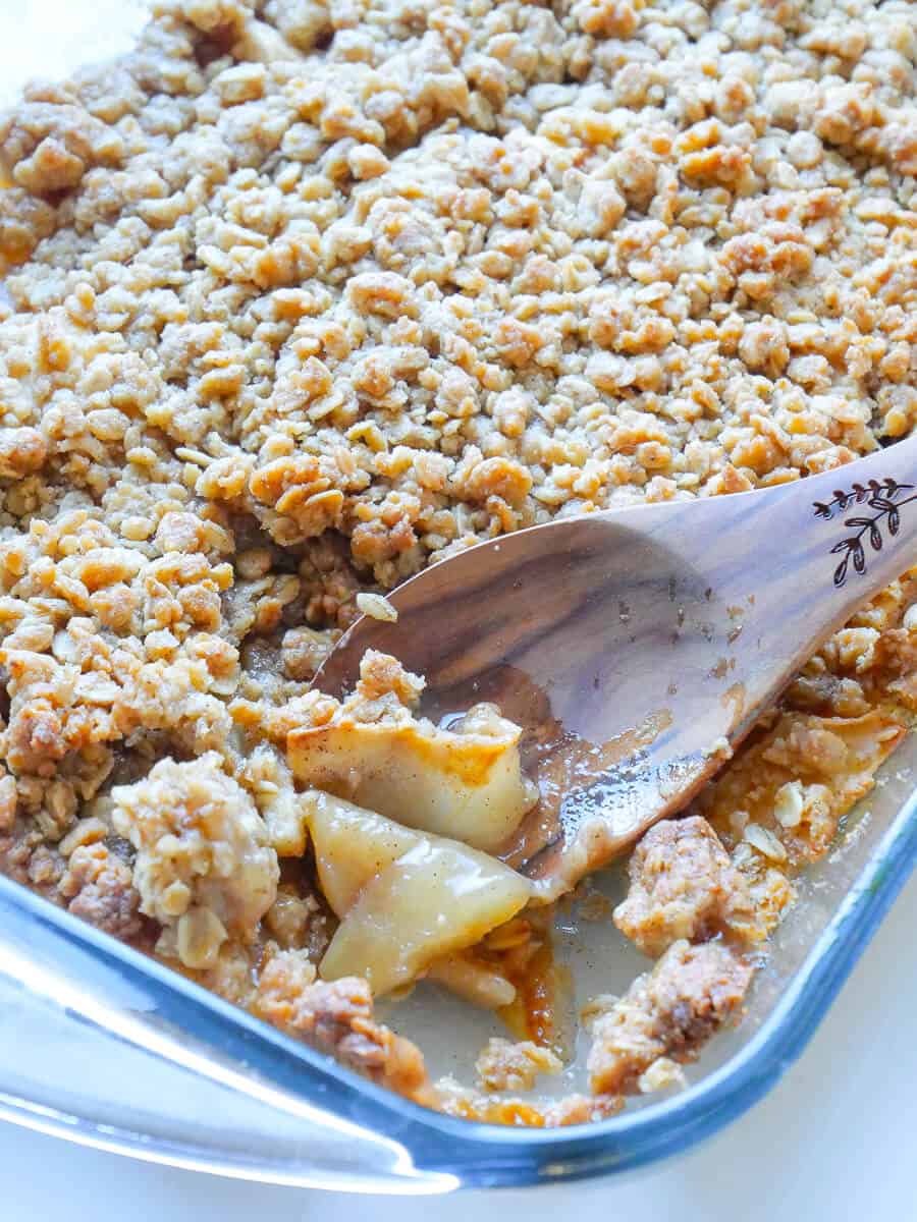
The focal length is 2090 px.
Which one is less deep in the scene, the point at (736, 379) or the crumb piece at (197, 856)?
Answer:
The crumb piece at (197, 856)
Tell me how far into the scene the point at (558, 982) sits, measured from the camera.
Answer:
14.2 inches
Please tell me the depth of the cooked apple slice at (422, 772) as seen from the camera.
Answer:
14.2 inches
Estimate, in the real 3D scene, the distance from the point at (759, 347) to the crumb piece at (197, 856).
Answer:
5.9 inches
In this picture, how far from the camera is the point at (235, 355)?
Answer:
15.4 inches
Tell me if the point at (759, 347) is beyond 28 inches from the camera.
Answer:
No
